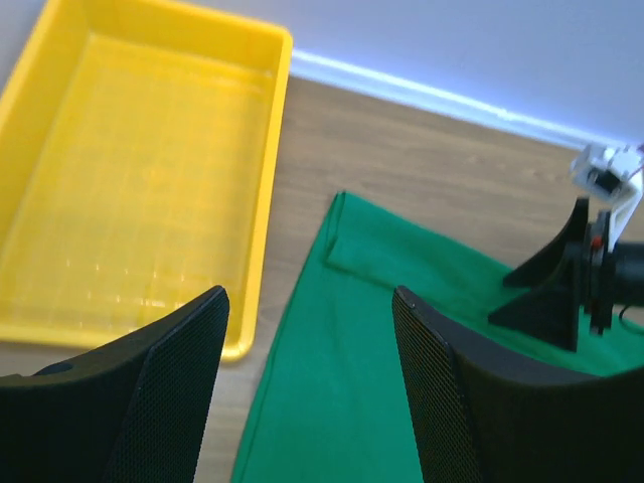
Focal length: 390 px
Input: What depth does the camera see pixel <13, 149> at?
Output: 35.3 centimetres
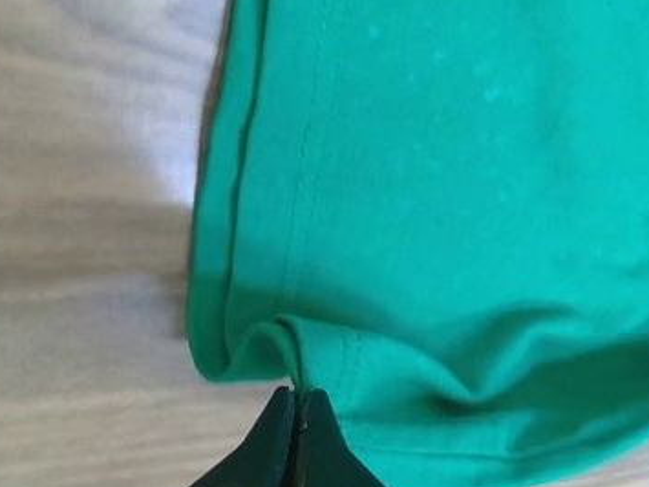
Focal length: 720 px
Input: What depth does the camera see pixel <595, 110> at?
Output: 20.7 centimetres
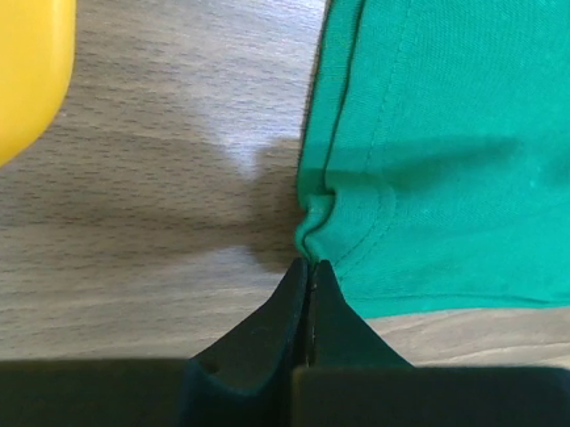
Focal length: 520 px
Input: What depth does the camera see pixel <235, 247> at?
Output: 16.1 centimetres
